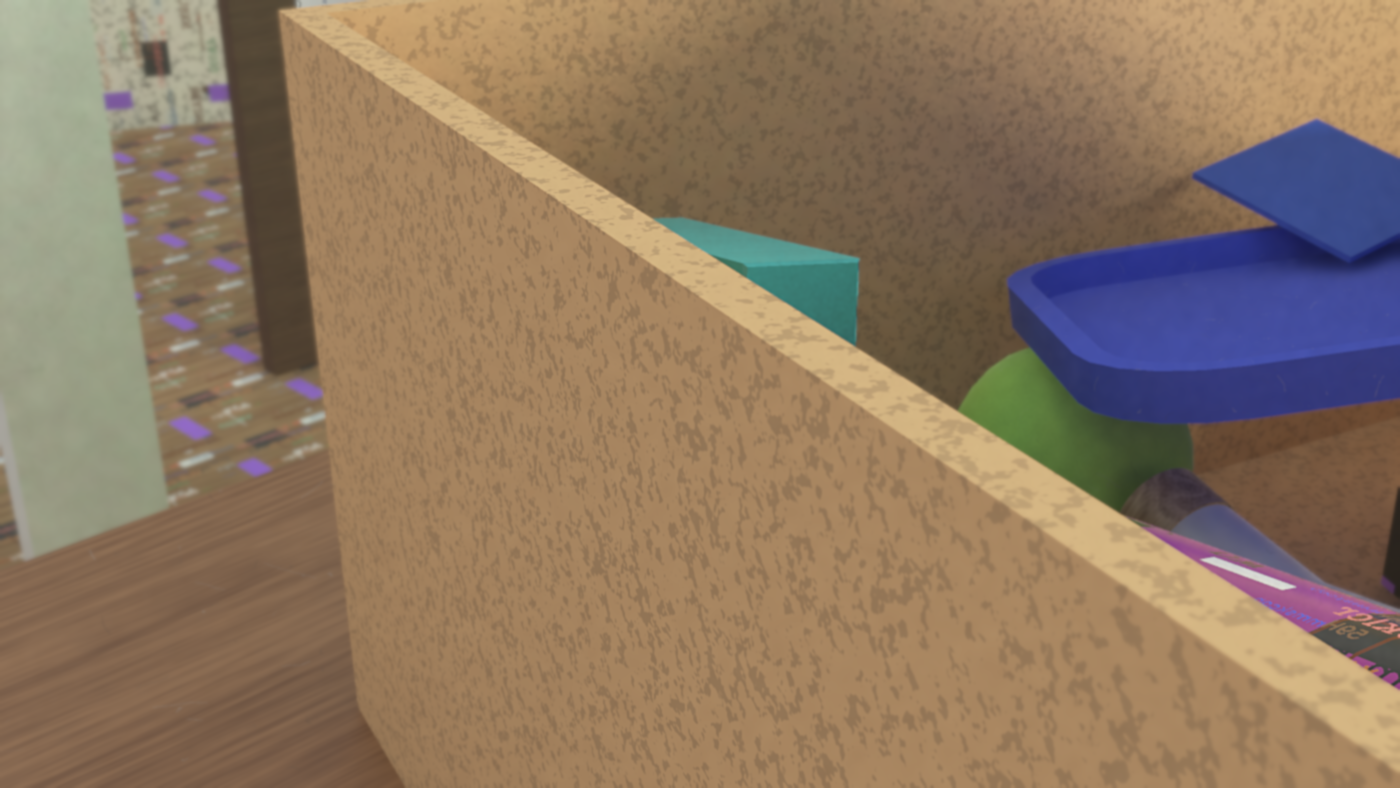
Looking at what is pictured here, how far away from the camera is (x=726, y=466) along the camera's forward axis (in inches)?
10.28

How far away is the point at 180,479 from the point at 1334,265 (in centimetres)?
174.9

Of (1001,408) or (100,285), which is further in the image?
(100,285)

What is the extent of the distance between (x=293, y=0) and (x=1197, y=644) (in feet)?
7.16

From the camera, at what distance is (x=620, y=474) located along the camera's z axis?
0.30 m

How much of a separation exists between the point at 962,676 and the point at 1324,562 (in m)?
0.44

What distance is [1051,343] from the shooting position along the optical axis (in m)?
0.48

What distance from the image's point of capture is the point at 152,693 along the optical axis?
0.55m

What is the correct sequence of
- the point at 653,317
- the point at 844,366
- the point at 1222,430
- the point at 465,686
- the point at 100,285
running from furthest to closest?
1. the point at 100,285
2. the point at 1222,430
3. the point at 465,686
4. the point at 653,317
5. the point at 844,366

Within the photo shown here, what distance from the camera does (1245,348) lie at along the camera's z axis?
1.540ft

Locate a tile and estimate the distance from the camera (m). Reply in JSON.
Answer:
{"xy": [1316, 187], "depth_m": 0.567}

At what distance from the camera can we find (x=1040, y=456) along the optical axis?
0.49 meters

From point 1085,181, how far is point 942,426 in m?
0.40

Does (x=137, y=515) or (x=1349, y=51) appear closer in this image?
(x=1349, y=51)

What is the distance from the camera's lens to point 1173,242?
571mm

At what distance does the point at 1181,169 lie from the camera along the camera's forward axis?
0.61 metres

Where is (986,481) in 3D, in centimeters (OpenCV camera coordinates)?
(3.4, 1.0, 20.1)

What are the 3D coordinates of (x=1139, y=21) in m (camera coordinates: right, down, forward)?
(0.148, -0.125, 0.577)
